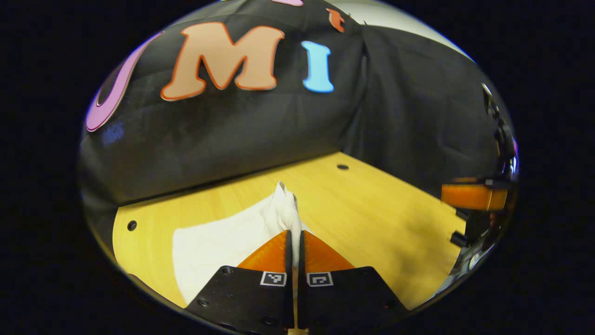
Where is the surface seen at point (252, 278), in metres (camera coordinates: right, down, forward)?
(-0.024, 0.067, 0.058)

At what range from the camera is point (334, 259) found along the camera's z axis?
87 mm

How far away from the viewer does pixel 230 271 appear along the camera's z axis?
61 millimetres

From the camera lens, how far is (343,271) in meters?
0.065

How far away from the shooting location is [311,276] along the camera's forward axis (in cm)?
6.4

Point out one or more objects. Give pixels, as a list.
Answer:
- white trousers [222,242]

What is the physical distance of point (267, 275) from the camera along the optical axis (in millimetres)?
63

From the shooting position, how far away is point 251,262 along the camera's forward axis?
0.267 feet

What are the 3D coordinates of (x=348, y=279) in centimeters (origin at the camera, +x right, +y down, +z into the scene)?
(2.8, 6.7, 5.6)

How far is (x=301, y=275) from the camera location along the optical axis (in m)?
0.070

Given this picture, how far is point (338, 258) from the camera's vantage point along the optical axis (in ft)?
0.287
